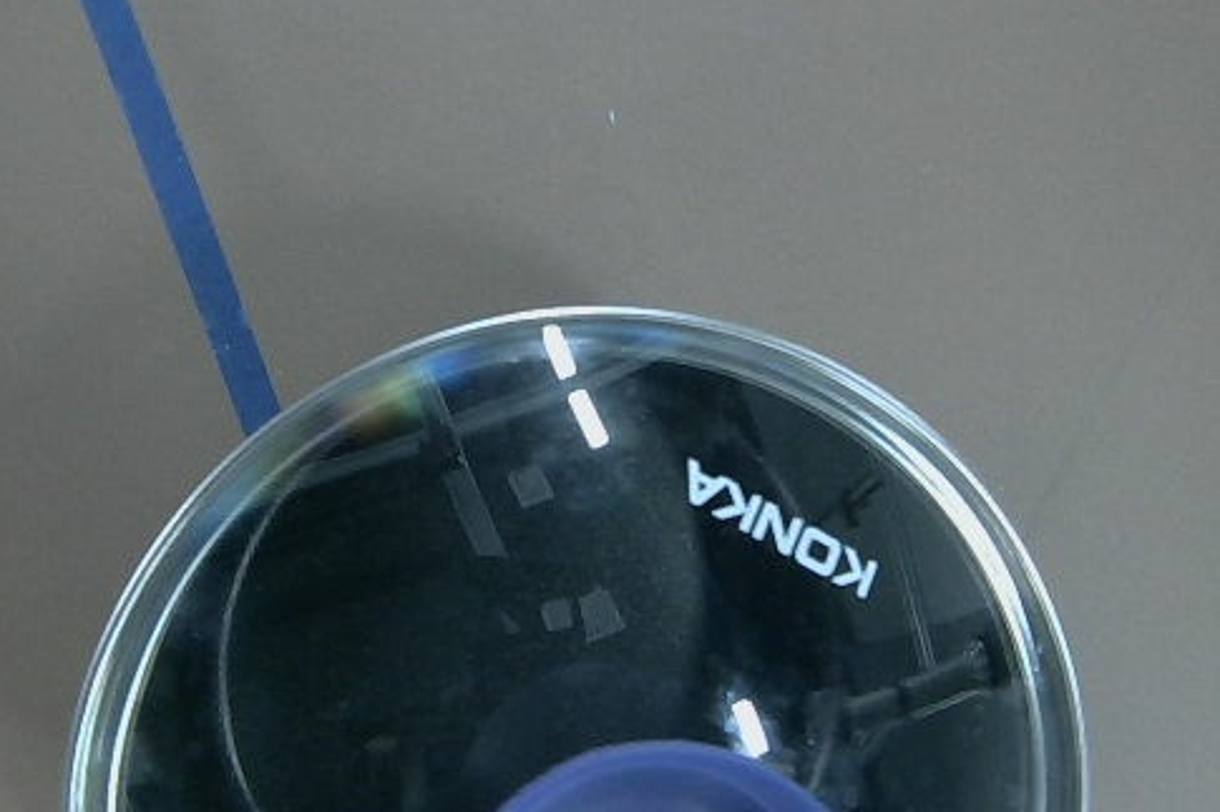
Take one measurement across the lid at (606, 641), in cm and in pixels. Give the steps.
True size ~ 17.1 cm
Opposite edges: (104, 641), (1060, 641)
Apparent size = 1060 - 104 = 956 px
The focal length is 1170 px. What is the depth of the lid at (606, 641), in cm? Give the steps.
Depth = focal length * true size / apparent size = 1170 * 17.1 / 956 = 20.9 cm
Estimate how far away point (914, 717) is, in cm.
22.2
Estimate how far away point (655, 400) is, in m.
0.222
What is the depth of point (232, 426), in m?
0.273
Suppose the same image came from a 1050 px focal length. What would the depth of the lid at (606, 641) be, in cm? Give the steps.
Depth = focal length * true size / apparent size = 1050 * 17.1 / 956 = 18.8 cm
